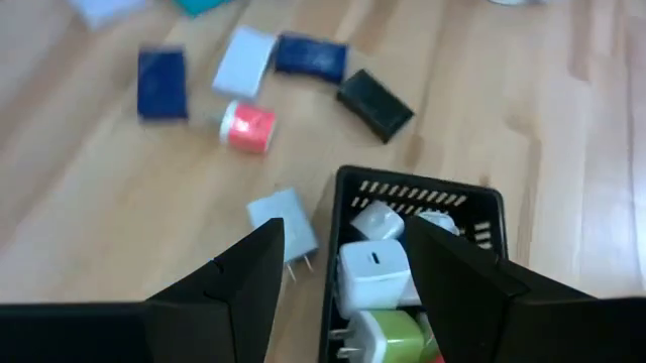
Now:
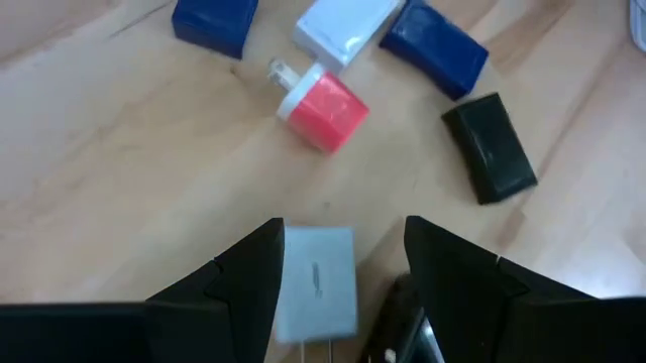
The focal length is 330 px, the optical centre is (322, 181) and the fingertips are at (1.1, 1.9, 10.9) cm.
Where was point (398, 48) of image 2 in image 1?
[287, 69]
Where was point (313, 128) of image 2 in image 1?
[245, 141]
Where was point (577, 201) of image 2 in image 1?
[458, 112]
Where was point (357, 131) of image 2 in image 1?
[280, 132]
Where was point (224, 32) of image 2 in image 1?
[171, 110]
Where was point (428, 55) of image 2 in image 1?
[307, 66]
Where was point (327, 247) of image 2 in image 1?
[281, 204]
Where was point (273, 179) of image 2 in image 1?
[236, 182]
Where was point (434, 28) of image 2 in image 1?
[304, 48]
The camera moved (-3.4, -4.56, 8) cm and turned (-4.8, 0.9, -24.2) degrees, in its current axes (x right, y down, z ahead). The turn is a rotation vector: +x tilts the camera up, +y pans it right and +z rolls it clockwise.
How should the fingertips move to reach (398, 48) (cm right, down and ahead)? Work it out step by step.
Same point in image 1: (287, 69)
Lens distortion: small
Without the rotation = (287, 69) rotated by (4.8, -0.9, 24.2) degrees = (337, 32)
Parallax in x = 337 - 398 = -61 px
Pixels from centre = 337 - 322 = 15 px
Depth = (focal length · move right - pixels from centre · move ahead) / parallax = (330 · (-3.4) - 15 · 8) / (-61) = (-1122 - 120) / (-61) = -1242 / (-61) = 20.4 cm
Right of the camera = (x - centre x) · depth / focal length = (398 - 322) · 20.4 / 330 = 4.7 cm
Down from the camera = (y - centre y) · depth / focal length = (48 - 181) · 20.4 / 330 = -8.2 cm
From the fingertips = (right, down, depth) - fingertips = (4.7, -8.2, 20.4) - (1.1, 1.9, 10.9) = (3.6, -10.1, 9.5) cm
Would closing now pinch that exact spot? no
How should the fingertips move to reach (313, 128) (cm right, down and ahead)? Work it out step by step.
Same point in image 1: (245, 141)
Lens distortion: small
Without the rotation = (245, 141) rotated by (4.8, -0.9, 24.2) degrees = (268, 83)
Parallax in x = 268 - 313 = -45 px
Pixels from centre = 268 - 322 = -54 px
Depth = (focal length · move right - pixels from centre · move ahead) / parallax = (330 · (-3.4) - (-54) · 8) / (-45) = (-1122 - (-432)) / (-45) = -690 / (-45) = 15.3 cm
Right of the camera = (x - centre x) · depth / focal length = (313 - 322) · 15.3 / 330 = -0.4 cm
Down from the camera = (y - centre y) · depth / focal length = (128 - 181) · 15.3 / 330 = -2.5 cm
From the fingertips = (right, down, depth) - fingertips = (-0.4, -2.5, 15.3) - (1.1, 1.9, 10.9) = (-1.5, -4.4, 4.4) cm
Would closing now pinch that exact spot? no
